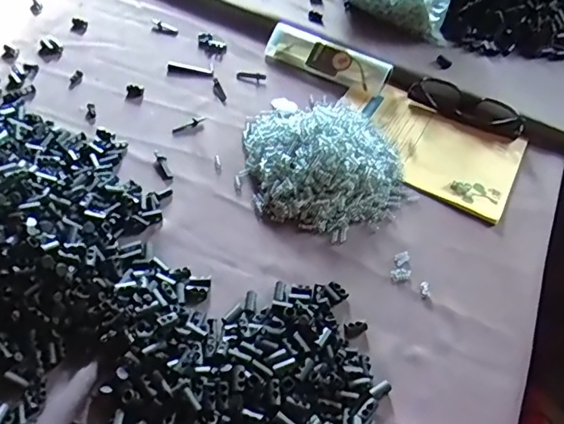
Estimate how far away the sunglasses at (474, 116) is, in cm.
58.2
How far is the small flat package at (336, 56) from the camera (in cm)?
62.1
